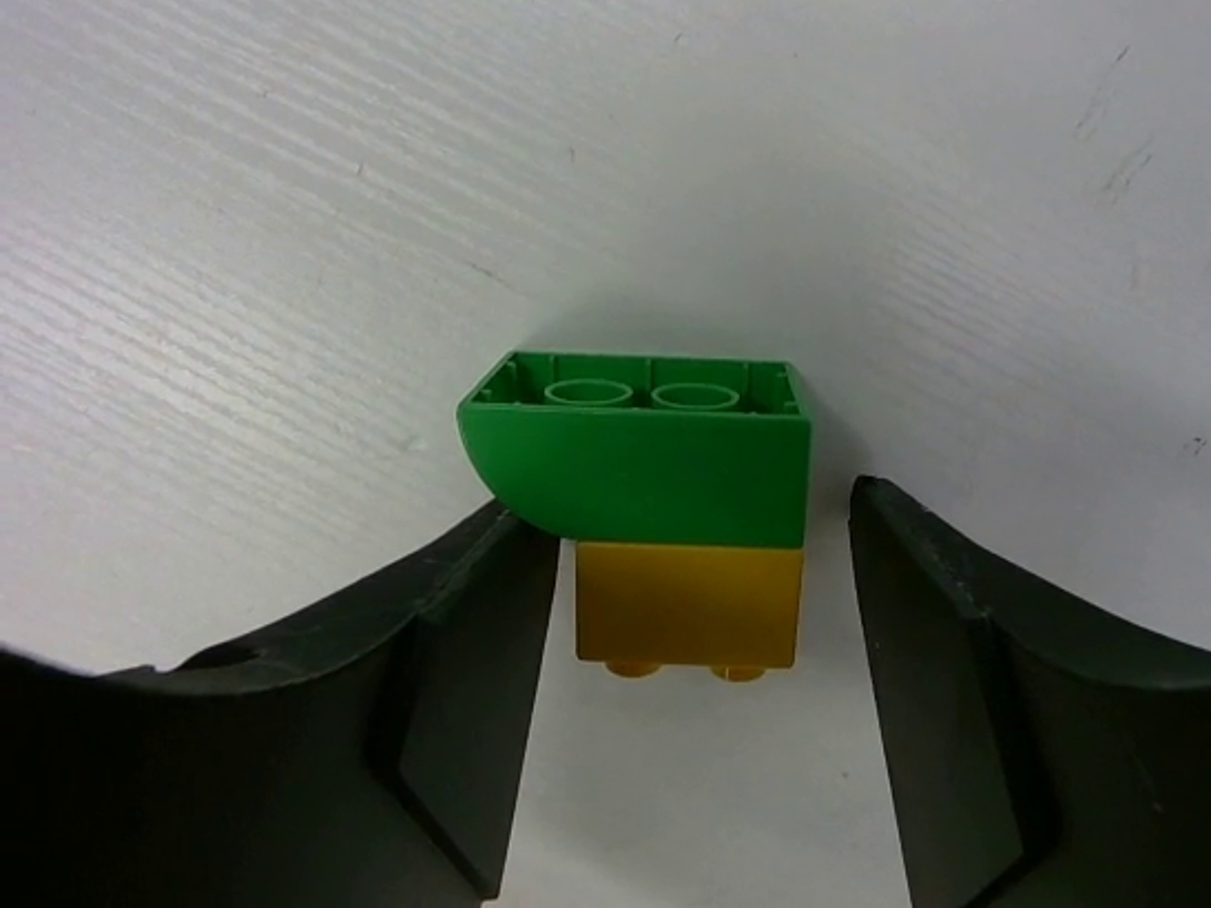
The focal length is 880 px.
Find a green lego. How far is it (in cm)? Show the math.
Pixel: (612, 448)
Endpoints: (464, 443), (809, 455)
Size in pixels = sqrt((809 - 464)^2 + (455 - 443)^2) = 345 px
Physical size: about 4.6 cm
Depth = focal length * physical size / size in pixels = 880 * 4.6 / 345 = 11.7 cm
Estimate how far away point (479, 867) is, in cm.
9.9
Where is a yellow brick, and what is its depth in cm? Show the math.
Pixel: (716, 607)
Endpoints: (576, 607), (795, 615)
Size in pixels = sqrt((795 - 576)^2 + (615 - 607)^2) = 219 px
Physical size: about 3.1 cm
Depth = focal length * physical size / size in pixels = 880 * 3.1 / 219 = 12.5 cm
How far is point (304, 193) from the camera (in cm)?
13.7
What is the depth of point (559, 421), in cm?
11.4
